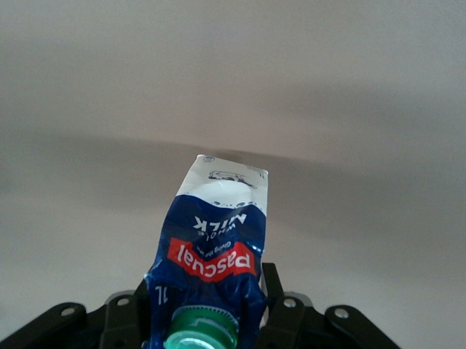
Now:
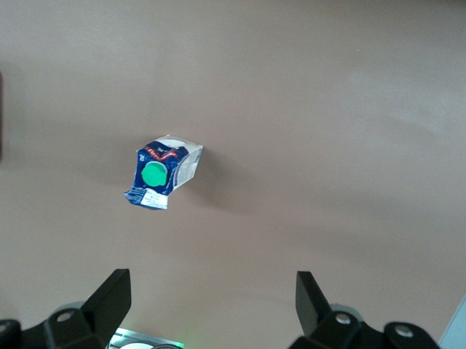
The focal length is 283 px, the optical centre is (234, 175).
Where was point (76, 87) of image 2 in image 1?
[62, 58]
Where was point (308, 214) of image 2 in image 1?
[457, 223]
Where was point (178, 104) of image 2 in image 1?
[251, 69]
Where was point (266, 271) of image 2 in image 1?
[380, 295]
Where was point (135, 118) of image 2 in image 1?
[175, 102]
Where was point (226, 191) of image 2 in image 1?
[331, 202]
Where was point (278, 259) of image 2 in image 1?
[399, 280]
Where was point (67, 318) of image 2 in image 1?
on the gripper
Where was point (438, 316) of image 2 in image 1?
out of view
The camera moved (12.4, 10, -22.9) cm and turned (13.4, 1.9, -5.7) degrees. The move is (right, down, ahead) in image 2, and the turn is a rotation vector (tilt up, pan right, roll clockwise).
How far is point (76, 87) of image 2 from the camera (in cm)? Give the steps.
Match in image 1: (62, 58)
Lens distortion: small
Without the rotation = (62, 58) rotated by (-13.4, -1.9, 5.7) degrees = (71, 113)
Shift in y = 113 − 87 = 26 px
Pixels from centre = 113 − 175 = -62 px
Depth = (focal length × move down − pixels from centre × move ahead) / shift = (283 × 10 − (-62) × (-22.9)) / 26 = (2830 − 1419.8) / 26 = 1410.2 / 26 = 54.2 cm
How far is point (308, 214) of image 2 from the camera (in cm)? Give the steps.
Match in image 1: (457, 223)
Lens distortion: small
Without the rotation = (457, 223) rotated by (-13.4, -1.9, 5.7) degrees = (450, 316)
Shift in x = 450 − 308 = 142 px
Pixels from centre = 450 − 234 = 216 px
Depth = (focal length × move right − pixels from centre × move ahead) / shift = (283 × 12.4 − 216 × (-22.9)) / 142 = (3509.2 − (-4946.4)) / 142 = 8455.6 / 142 = 59.5 cm
